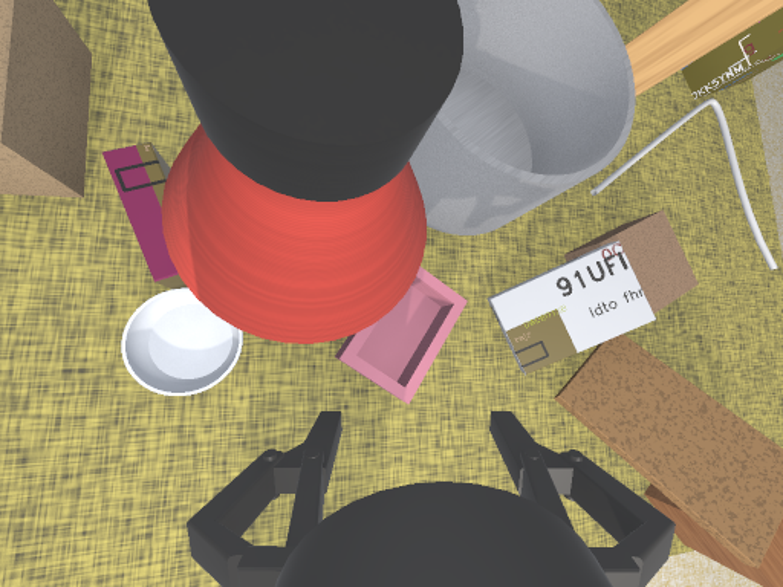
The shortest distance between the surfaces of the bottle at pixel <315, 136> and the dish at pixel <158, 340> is 7 mm.
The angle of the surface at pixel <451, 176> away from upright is 0°.
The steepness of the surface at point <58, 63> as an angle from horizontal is 90°.
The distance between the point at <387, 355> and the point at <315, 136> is 194 mm.
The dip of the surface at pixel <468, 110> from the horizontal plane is 0°.
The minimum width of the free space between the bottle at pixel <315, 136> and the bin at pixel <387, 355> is 8 mm.
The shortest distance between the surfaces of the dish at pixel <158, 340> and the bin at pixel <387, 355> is 54 mm.
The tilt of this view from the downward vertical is 17°.
